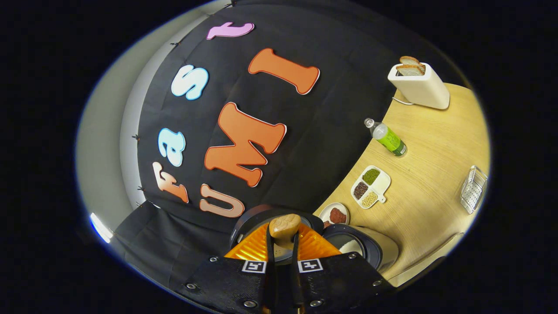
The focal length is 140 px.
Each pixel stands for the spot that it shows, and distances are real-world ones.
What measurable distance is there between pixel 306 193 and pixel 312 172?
0.508ft

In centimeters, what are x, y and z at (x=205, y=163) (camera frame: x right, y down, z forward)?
(-40.9, 2.1, 67.7)

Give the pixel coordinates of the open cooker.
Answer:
(355, 246)

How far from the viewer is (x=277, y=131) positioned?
0.61 metres

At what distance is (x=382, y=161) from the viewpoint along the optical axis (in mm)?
466

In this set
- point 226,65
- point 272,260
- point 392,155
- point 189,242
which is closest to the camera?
point 272,260

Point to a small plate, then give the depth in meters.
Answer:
(333, 214), 0.599 meters

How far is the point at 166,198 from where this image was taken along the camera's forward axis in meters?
0.82

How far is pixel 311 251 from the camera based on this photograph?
79mm

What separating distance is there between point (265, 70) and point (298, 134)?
14.53 inches

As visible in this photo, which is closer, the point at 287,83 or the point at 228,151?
the point at 287,83

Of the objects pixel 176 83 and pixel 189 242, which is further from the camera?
pixel 189 242

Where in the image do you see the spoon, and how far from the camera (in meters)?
(284, 227), 0.105 meters

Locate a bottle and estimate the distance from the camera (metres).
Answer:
(387, 138), 0.343 metres

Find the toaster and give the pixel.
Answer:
(419, 87)

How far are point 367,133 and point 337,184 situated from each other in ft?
1.17

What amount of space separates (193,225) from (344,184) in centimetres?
120.0

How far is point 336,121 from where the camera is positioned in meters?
0.58

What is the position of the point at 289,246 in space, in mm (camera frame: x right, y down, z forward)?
(8, 94, 110)

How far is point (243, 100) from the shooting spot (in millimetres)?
549

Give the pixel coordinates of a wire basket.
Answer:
[473, 190]

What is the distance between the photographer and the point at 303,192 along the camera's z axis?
750 millimetres

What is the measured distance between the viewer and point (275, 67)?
0.48 meters
